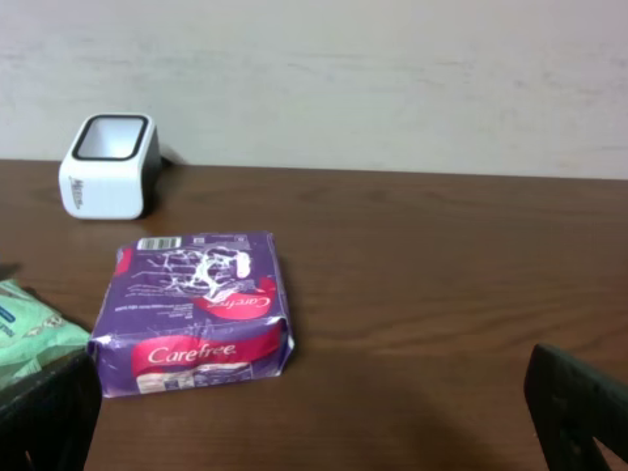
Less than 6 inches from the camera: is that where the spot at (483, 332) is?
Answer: No.
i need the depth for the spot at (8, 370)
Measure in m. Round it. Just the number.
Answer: 0.26
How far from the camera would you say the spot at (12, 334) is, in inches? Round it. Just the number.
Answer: 11
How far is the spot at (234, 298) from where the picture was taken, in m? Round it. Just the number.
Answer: 0.28
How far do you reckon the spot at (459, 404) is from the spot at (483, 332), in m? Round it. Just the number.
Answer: 0.08
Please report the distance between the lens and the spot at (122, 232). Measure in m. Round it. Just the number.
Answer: 0.45
